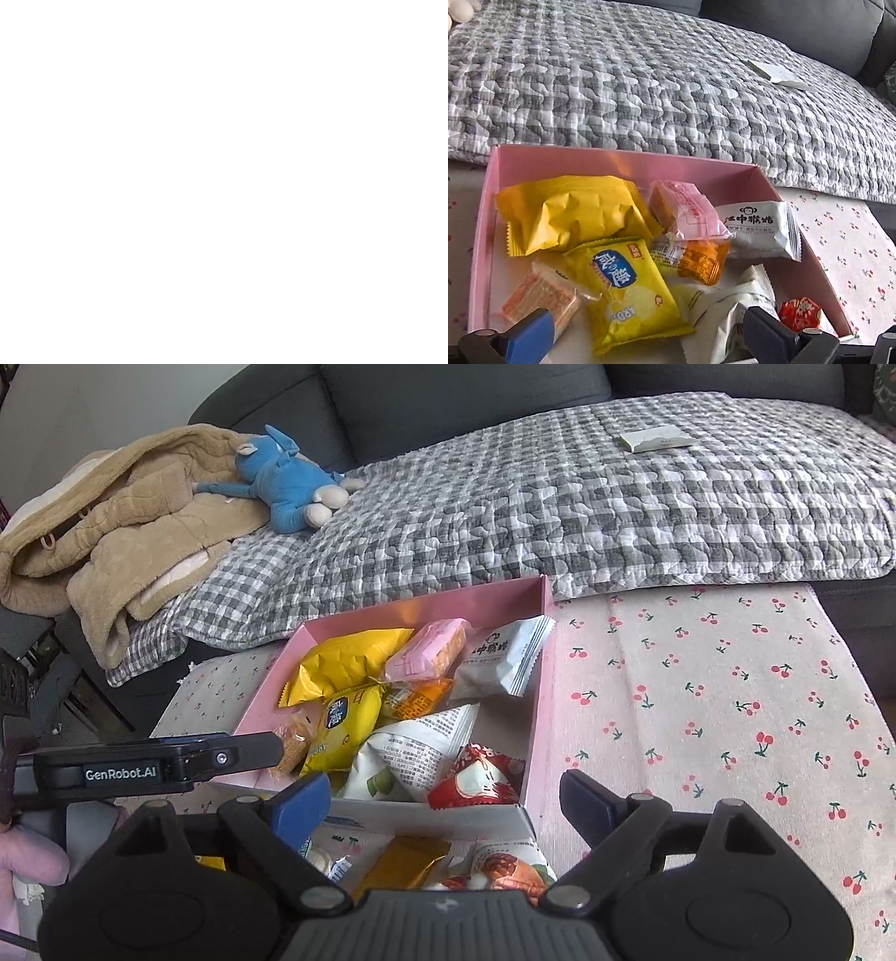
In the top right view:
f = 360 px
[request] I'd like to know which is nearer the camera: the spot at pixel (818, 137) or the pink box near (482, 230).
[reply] the pink box near (482, 230)
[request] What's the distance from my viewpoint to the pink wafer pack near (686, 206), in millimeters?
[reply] about 279 mm
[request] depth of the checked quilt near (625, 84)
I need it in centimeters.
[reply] about 38.1 cm
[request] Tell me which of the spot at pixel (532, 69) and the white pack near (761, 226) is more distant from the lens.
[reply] the spot at pixel (532, 69)
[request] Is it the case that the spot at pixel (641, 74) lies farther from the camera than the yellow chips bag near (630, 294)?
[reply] yes
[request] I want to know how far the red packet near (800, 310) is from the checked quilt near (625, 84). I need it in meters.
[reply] about 0.282 m
